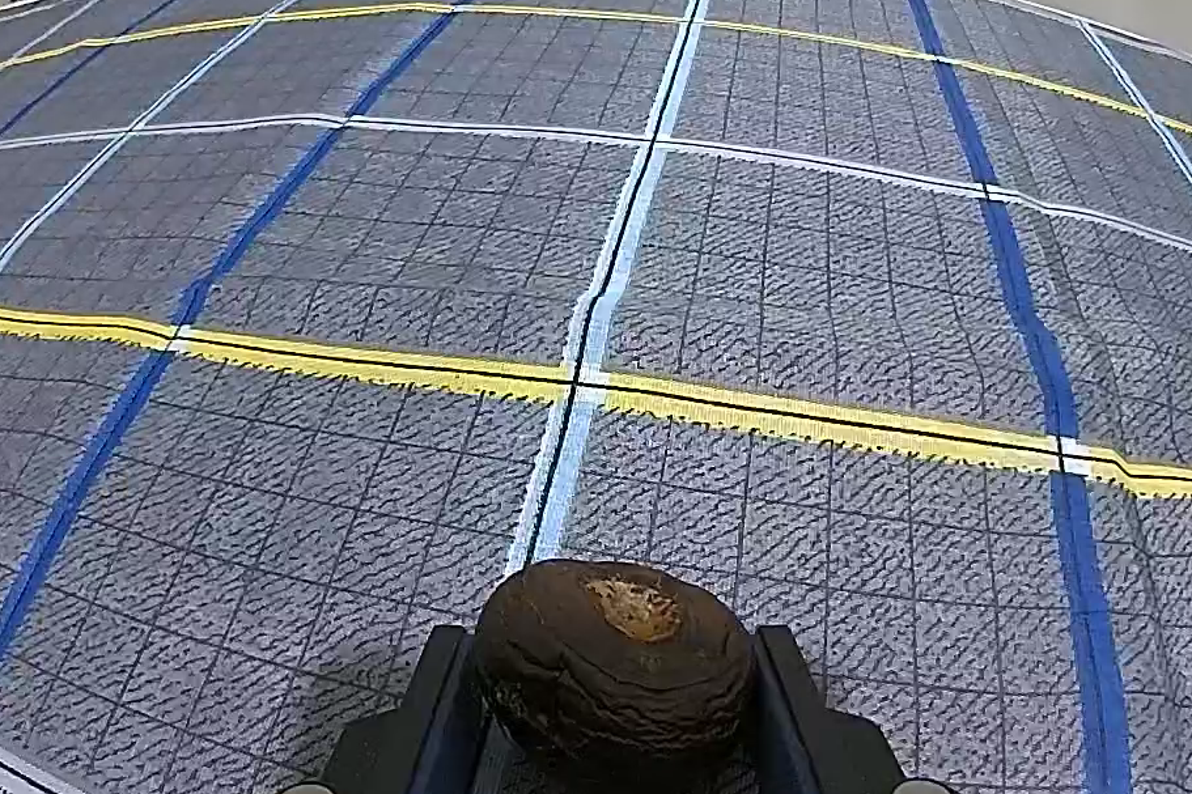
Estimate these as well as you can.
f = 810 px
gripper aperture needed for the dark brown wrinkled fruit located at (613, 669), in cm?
My estimate is 3.7 cm.
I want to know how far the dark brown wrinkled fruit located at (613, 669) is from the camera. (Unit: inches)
The dark brown wrinkled fruit located at (613, 669) sits about 3.9 in away.
